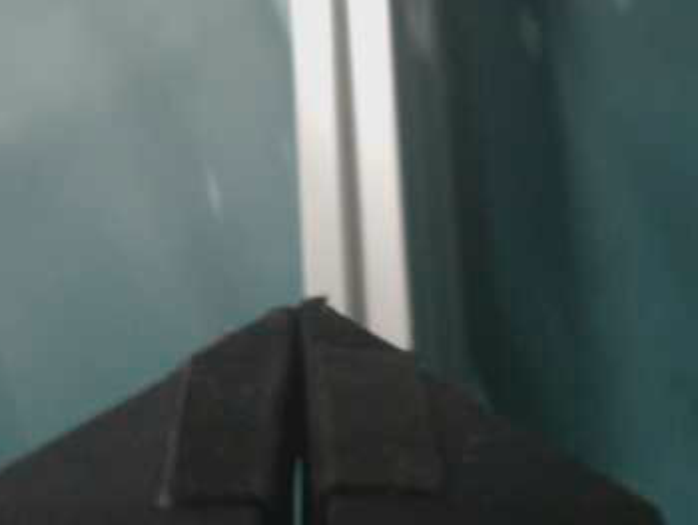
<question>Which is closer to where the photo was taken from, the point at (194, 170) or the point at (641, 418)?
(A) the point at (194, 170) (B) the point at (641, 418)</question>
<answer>B</answer>
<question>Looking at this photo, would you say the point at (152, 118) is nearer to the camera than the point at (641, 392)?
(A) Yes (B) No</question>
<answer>B</answer>
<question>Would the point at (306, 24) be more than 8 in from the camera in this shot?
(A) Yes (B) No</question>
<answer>A</answer>
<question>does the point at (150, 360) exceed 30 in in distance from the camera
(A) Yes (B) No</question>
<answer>B</answer>
